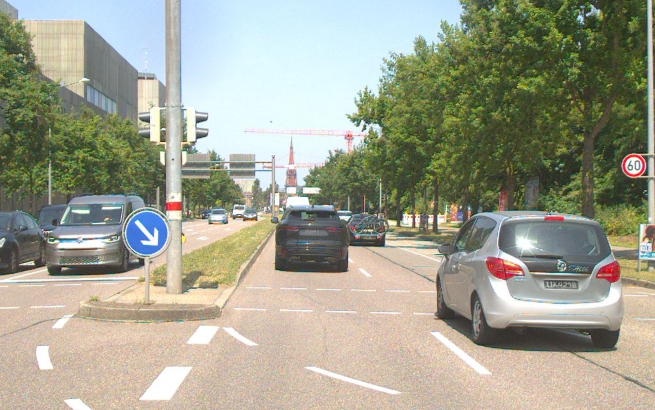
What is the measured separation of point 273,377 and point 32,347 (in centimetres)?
306

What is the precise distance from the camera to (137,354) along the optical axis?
9.28m

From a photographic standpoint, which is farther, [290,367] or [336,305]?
[336,305]

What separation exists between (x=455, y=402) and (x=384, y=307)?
7.28 meters

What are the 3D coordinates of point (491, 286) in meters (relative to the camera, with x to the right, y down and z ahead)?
(1.86, 0.88, 10.12)

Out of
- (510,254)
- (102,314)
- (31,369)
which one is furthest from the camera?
(102,314)

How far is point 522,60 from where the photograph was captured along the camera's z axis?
2790 cm

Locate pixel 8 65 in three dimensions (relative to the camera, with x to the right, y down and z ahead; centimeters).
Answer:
(-1647, -685, 4611)

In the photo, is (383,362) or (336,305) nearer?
(383,362)

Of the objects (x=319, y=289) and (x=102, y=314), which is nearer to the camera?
(x=102, y=314)

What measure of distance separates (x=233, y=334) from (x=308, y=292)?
19.0 feet

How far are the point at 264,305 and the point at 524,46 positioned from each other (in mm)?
15736

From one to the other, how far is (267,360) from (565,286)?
3477mm

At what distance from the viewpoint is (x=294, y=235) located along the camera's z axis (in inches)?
871

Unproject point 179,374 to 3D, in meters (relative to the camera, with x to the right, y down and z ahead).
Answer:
(-1.35, 1.47, 8.14)

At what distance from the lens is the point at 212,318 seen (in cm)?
1229

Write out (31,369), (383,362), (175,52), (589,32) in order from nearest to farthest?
(31,369), (383,362), (175,52), (589,32)

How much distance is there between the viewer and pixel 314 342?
1031 centimetres

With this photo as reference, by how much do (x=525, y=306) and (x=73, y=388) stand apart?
16.1ft

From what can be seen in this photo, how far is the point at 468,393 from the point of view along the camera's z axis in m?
7.65

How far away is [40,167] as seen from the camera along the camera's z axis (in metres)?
57.1

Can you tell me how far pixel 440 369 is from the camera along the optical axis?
8.88 m

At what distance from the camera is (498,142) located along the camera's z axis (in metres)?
37.2
